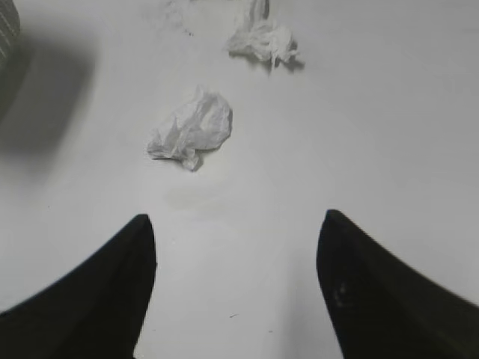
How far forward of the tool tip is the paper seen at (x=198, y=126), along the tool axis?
I'd say 172 millimetres.
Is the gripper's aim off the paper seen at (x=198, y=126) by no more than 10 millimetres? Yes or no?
no
